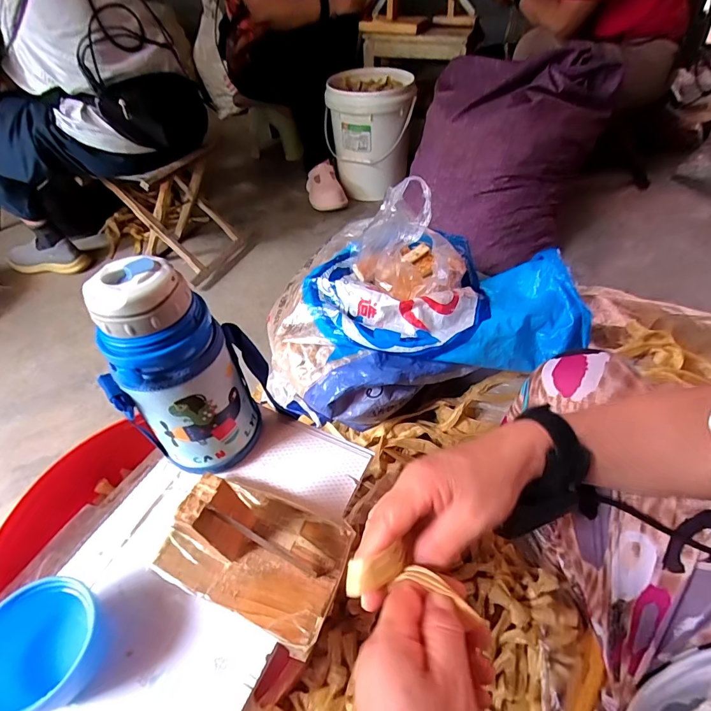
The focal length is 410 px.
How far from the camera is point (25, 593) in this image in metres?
0.289

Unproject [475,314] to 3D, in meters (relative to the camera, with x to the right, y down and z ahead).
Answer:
(0.214, -0.073, 0.733)

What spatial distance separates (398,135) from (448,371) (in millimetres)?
906

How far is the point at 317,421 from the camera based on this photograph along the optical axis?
0.825m

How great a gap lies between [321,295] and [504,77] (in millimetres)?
821

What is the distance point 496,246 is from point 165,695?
1.074m

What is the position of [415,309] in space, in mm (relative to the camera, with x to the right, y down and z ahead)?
(101, -77, 692)

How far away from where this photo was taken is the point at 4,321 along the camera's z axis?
112.6cm

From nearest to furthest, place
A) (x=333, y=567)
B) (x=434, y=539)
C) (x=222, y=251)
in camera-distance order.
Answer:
(x=434, y=539), (x=333, y=567), (x=222, y=251)

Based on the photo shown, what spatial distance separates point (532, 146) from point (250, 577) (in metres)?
1.079

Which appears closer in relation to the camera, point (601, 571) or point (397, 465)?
point (601, 571)

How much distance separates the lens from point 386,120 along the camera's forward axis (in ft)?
3.987

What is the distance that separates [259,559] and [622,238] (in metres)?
1.427

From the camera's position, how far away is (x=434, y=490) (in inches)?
10.12

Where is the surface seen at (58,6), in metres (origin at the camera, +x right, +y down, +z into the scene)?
(-0.584, -0.686, 0.806)

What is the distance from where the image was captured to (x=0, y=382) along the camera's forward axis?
3.176ft

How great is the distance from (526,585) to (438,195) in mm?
929

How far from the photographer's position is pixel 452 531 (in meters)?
0.257

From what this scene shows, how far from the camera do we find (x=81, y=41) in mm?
835

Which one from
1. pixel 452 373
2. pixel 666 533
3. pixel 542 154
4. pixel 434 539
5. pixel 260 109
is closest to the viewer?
pixel 434 539

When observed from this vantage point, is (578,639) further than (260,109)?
No

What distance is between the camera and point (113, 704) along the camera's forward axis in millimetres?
279
